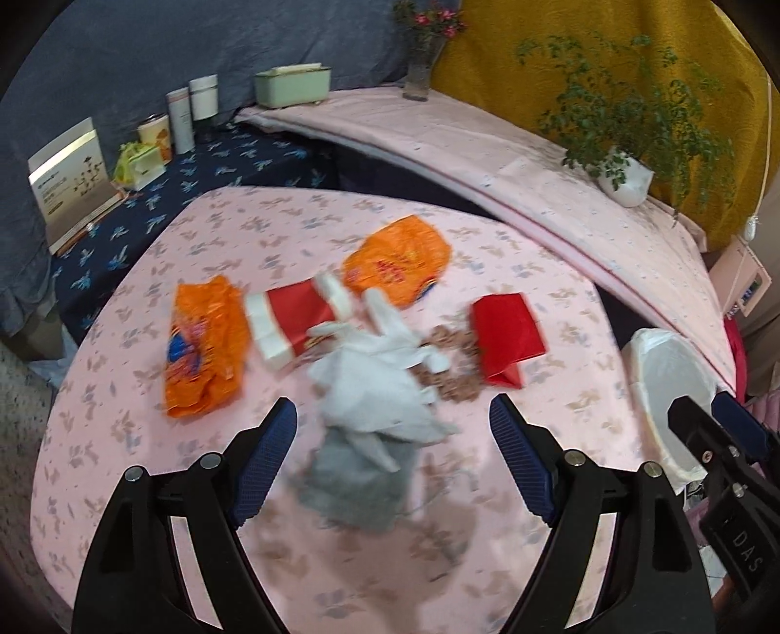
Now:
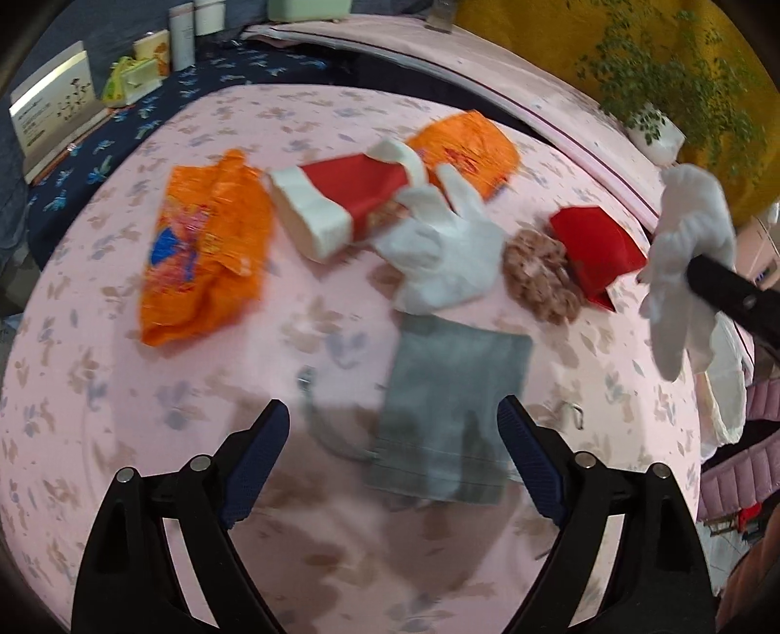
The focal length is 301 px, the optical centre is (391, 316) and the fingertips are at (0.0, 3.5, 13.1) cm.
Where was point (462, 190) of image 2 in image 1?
[382, 306]
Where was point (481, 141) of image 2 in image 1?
[416, 244]
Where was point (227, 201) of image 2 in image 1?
[217, 317]
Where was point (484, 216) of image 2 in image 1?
[400, 325]
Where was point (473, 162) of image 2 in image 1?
[402, 271]
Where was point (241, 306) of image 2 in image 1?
[229, 395]
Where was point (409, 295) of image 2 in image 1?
[329, 405]
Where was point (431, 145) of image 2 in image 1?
[365, 263]
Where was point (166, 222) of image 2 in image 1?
[177, 328]
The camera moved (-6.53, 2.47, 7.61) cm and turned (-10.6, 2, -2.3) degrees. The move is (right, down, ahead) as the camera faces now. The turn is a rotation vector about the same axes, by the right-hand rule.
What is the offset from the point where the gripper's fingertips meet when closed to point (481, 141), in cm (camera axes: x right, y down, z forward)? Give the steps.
Same point in image 1: (416, 244)
Lens distortion: too large to triangulate
Depth ≈ 24.6 cm
Right of the camera ≈ 8.7 cm
Down from the camera ≈ -17.0 cm
Offset = (right, down, depth) - fingertips = (8.7, -17.0, 24.6) - (0.0, 3.5, 13.1) = (8.7, -20.5, 11.5) cm
If I closed now, would that point be between the fingertips? no
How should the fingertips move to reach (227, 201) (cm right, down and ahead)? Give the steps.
Same point in image 1: (217, 317)
Lens distortion: too large to triangulate
Depth ≈ 16.7 cm
Right of the camera ≈ -10.8 cm
Down from the camera ≈ -7.7 cm
Offset = (right, down, depth) - fingertips = (-10.8, -7.7, 16.7) - (0.0, 3.5, 13.1) = (-10.8, -11.2, 3.6) cm
If I closed now, would that point be between the fingertips? no
